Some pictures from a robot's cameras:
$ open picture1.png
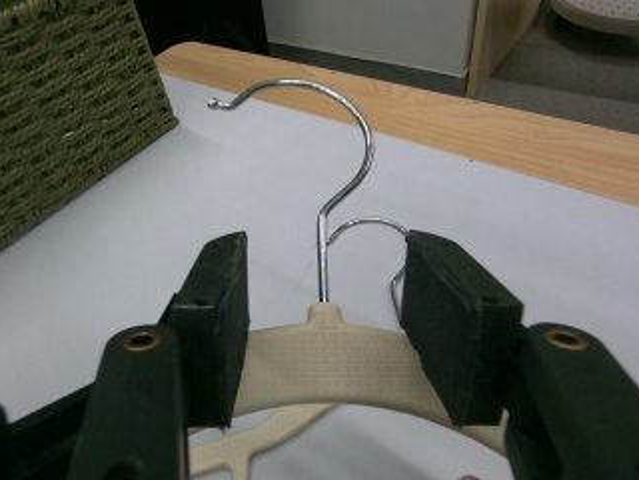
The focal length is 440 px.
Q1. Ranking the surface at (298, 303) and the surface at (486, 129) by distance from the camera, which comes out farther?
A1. the surface at (486, 129)

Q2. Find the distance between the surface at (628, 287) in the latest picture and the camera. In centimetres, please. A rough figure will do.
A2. 21 centimetres

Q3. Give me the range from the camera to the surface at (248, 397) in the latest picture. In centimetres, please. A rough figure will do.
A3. 9 centimetres

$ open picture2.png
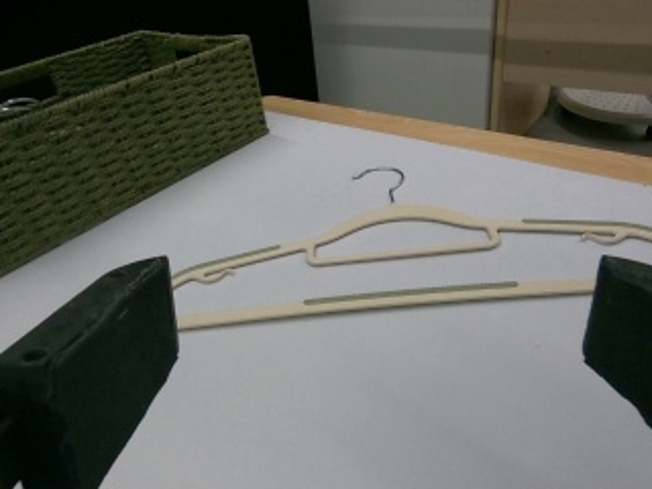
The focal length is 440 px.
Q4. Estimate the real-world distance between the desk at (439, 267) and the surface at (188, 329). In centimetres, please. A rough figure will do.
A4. 19 centimetres

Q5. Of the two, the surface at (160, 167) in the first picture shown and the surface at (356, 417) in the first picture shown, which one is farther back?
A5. the surface at (160, 167) in the first picture shown

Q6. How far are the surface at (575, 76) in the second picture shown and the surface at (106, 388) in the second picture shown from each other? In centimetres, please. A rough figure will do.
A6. 156 centimetres

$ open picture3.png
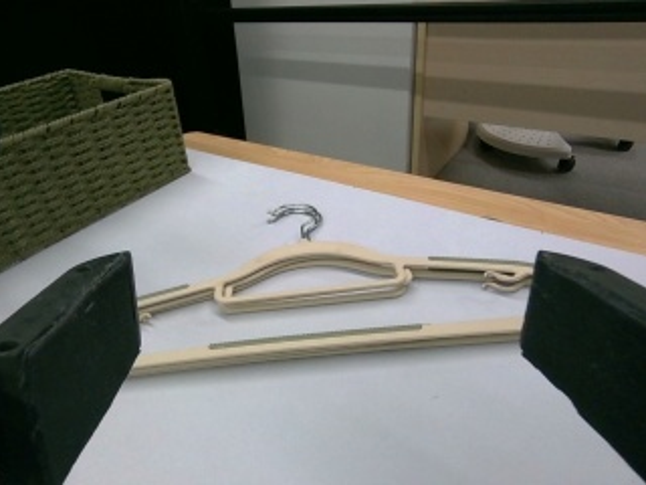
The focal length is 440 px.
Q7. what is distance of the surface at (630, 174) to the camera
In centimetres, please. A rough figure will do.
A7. 175 centimetres

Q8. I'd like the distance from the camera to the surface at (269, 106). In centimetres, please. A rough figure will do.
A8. 182 centimetres

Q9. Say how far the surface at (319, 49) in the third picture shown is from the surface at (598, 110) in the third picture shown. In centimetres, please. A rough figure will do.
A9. 90 centimetres

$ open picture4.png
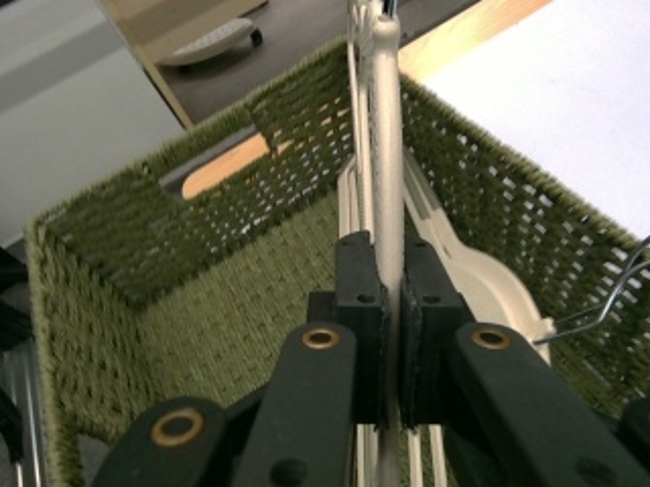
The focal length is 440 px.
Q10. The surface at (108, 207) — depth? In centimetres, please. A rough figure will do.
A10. 31 centimetres

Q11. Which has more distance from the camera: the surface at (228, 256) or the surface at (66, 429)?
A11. the surface at (228, 256)

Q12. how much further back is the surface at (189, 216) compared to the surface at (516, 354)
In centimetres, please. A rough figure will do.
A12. 28 centimetres

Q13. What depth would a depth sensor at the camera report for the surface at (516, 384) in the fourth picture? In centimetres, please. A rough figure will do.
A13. 6 centimetres

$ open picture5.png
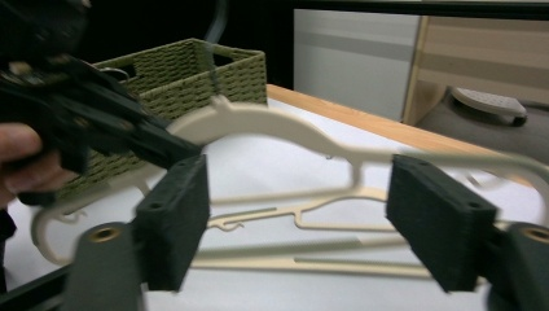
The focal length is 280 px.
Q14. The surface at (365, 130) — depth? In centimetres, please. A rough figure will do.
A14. 52 centimetres

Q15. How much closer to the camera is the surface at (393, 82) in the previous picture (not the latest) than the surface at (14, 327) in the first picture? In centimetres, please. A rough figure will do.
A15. 15 centimetres

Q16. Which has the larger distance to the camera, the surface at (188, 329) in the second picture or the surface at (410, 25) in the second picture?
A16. the surface at (410, 25) in the second picture

